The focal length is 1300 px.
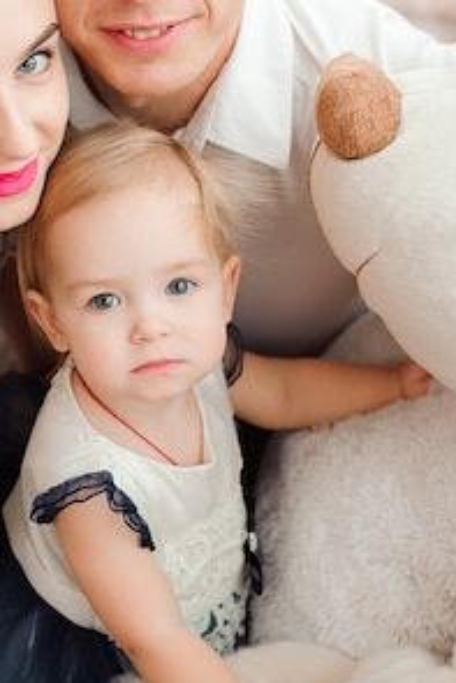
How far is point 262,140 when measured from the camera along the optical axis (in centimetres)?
117

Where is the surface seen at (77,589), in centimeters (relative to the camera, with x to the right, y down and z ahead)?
(-12, 19, 101)

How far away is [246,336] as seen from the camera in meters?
1.29

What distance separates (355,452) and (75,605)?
10.0 inches

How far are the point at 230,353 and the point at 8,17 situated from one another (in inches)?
13.6

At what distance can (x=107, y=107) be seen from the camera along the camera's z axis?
1208 millimetres

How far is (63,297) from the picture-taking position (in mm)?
984

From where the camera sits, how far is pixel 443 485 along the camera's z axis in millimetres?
992

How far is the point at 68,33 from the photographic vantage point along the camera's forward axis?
108cm

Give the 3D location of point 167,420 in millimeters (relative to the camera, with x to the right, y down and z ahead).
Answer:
(-48, 63, 1039)

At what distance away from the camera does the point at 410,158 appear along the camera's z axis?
90 cm

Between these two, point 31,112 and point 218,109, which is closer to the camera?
point 31,112

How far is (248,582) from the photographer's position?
1.09 meters

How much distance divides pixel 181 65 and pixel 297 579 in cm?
44

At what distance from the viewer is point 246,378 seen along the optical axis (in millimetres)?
1138

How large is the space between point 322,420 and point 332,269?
176mm

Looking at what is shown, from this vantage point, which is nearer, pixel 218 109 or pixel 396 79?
pixel 396 79

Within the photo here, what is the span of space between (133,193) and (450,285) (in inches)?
9.7

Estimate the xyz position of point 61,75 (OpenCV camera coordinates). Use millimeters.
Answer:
(-130, -207, 1004)

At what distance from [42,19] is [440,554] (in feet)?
1.64
